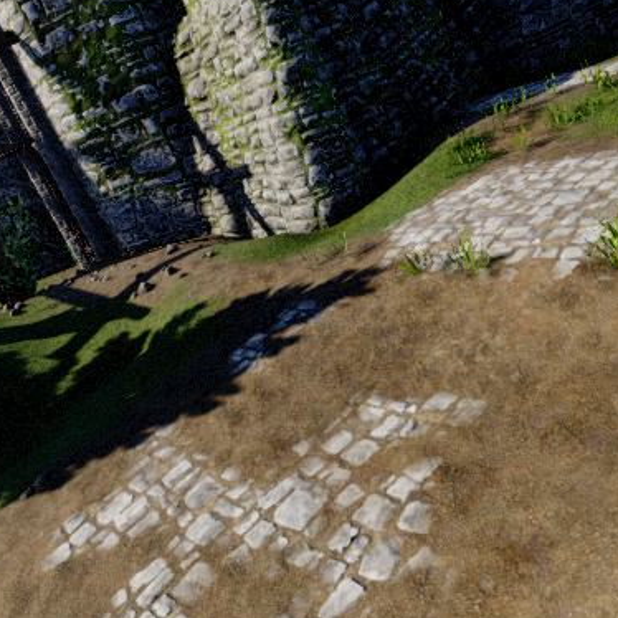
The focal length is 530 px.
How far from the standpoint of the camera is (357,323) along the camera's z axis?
7202 mm

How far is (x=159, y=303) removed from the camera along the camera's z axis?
1119cm

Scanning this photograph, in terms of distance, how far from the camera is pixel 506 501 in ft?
13.0

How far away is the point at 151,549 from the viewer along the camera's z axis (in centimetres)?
508

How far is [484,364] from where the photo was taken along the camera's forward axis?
18.1 ft

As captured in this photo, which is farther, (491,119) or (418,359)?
(491,119)

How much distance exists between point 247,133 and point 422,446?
1045 centimetres

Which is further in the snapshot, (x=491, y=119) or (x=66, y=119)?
(x=66, y=119)

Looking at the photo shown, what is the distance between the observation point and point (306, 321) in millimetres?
7767

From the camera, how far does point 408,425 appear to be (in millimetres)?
5235

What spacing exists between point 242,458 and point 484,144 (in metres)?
8.60

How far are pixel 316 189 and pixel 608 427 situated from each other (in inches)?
347

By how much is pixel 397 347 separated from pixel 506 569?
126 inches

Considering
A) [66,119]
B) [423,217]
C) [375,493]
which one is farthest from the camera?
[66,119]

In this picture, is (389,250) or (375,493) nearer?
(375,493)

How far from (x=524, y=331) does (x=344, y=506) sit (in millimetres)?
2627

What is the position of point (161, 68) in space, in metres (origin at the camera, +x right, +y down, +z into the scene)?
(-4.25, -6.89, 14.81)

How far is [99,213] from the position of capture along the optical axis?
17.5m

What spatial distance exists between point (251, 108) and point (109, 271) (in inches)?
231

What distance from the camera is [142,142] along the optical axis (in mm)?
15399

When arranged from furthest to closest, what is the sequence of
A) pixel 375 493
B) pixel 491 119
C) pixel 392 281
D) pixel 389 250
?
pixel 491 119 → pixel 389 250 → pixel 392 281 → pixel 375 493

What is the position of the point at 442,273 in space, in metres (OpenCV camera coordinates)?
(1.77, -0.49, 7.13)

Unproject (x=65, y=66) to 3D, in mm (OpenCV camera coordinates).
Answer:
(-6923, -6872, 14600)
